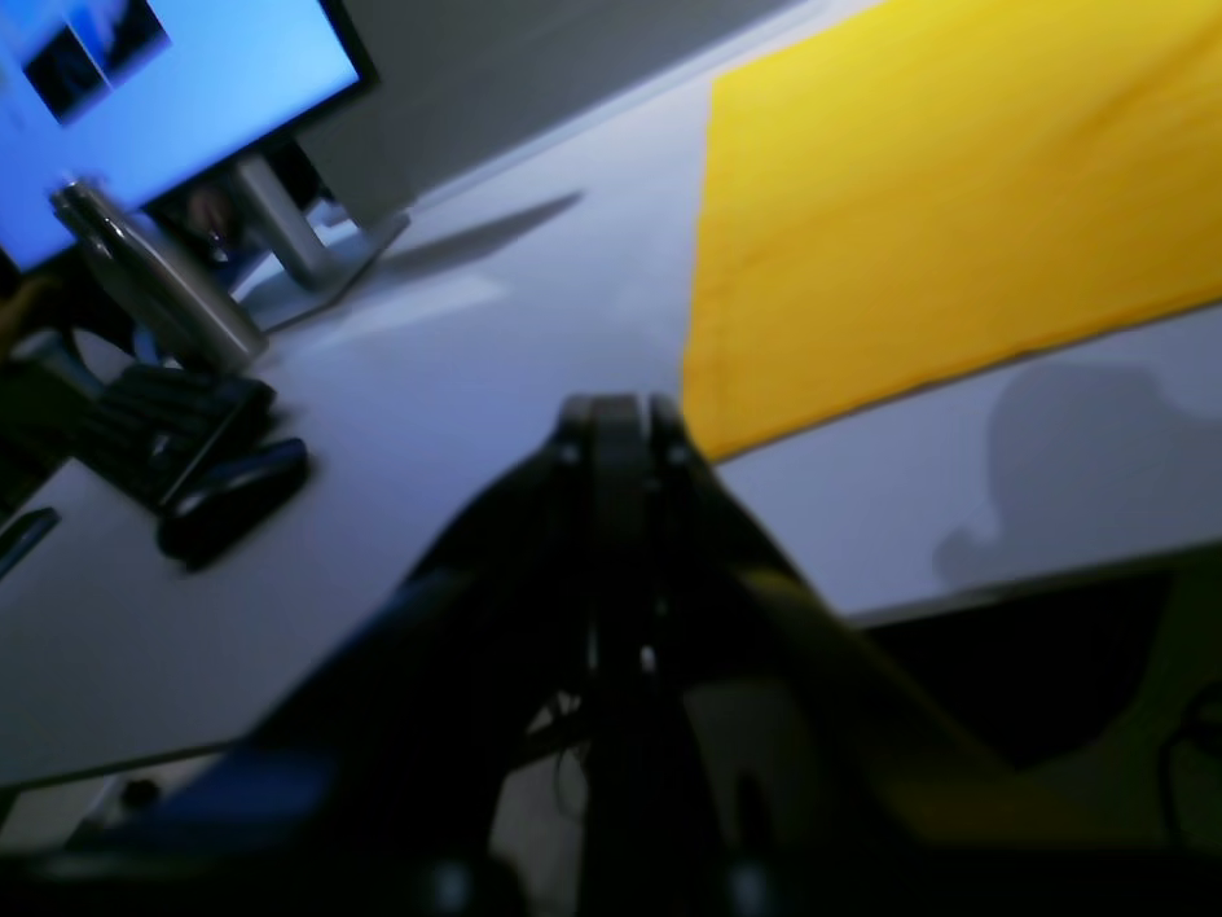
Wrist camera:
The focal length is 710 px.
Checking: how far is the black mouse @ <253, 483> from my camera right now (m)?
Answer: roughly 0.464 m
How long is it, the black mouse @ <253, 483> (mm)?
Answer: roughly 110 mm
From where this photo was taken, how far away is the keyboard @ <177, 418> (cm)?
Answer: roughly 61.7 cm
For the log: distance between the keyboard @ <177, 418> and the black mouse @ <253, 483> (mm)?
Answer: roughly 218 mm
